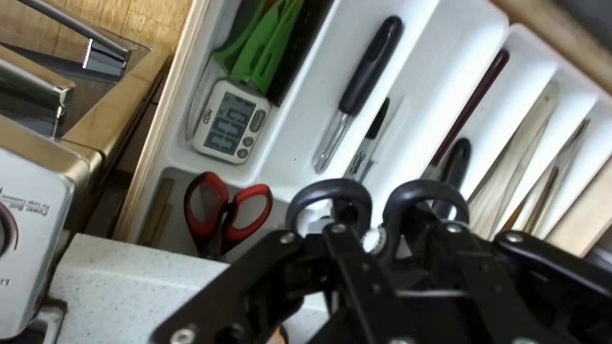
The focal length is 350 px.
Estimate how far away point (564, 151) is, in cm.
51.2
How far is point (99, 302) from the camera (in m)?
0.262
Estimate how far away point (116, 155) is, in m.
0.388
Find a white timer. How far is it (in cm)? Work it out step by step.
Location: (236, 109)
Edge pixels: (215, 158), (246, 87)
Apparent size = sqrt((246 - 215)**2 + (158 - 87)**2) = 77 px
True size ~ 8.3 cm
Distance = focal length * true size / apparent size = 350 * 8.3 / 77 = 37.7 cm
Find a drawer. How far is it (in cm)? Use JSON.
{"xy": [457, 31], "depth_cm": 40.2}
